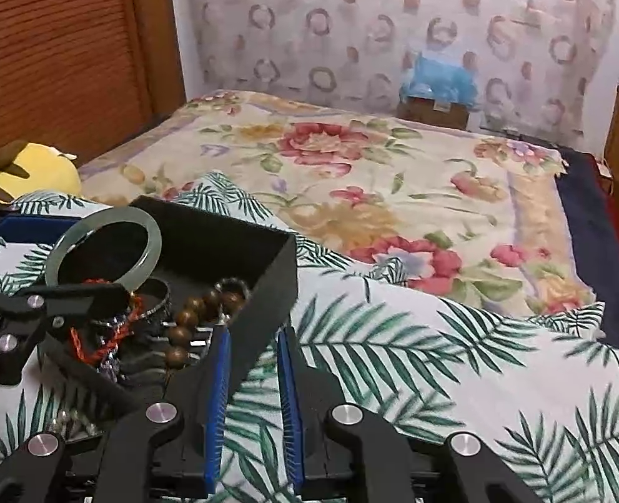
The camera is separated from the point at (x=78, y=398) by 0.19 m.
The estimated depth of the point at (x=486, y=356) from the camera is 0.22 m.
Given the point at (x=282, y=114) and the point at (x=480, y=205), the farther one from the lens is the point at (x=282, y=114).
